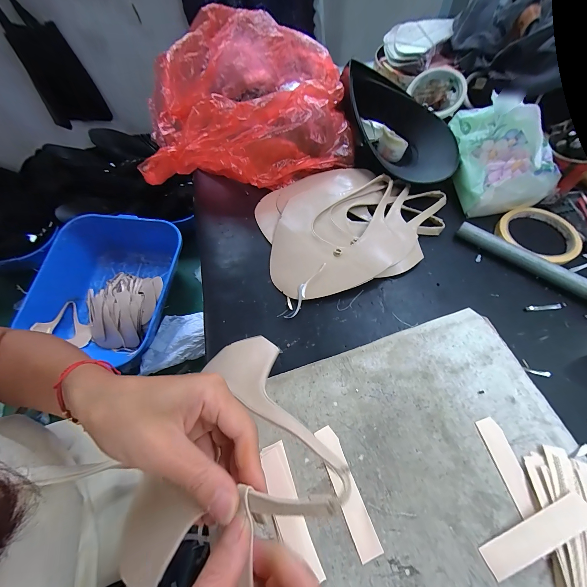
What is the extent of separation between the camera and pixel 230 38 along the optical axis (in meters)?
0.436

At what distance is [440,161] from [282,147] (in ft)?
0.786

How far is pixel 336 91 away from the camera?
41.4cm

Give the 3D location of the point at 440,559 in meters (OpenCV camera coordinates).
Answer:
(0.107, 0.194, 0.190)

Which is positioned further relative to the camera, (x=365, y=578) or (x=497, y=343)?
(x=497, y=343)

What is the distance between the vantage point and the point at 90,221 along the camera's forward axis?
1.127m

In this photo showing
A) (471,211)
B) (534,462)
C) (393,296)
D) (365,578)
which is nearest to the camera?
(365,578)

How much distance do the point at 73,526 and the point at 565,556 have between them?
36.5 cm

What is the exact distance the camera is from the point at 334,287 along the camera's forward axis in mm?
315

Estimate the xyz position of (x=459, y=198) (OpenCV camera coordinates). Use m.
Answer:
(0.241, -0.138, 0.379)

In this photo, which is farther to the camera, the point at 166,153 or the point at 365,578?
the point at 166,153

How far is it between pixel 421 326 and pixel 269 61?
19.93 inches

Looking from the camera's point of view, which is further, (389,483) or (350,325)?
(350,325)

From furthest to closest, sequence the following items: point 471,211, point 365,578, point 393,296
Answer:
1. point 471,211
2. point 393,296
3. point 365,578

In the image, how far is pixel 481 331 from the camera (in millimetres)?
269

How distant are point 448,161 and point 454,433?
368 millimetres

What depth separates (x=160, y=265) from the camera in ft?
3.931

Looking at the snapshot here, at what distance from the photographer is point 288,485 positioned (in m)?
0.217

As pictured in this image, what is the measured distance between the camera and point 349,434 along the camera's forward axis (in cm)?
23.2

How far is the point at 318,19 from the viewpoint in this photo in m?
1.011

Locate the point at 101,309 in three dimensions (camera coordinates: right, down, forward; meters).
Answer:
(-0.760, 0.061, 1.036)

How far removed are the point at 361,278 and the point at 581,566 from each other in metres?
0.272

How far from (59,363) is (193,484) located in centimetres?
16.9
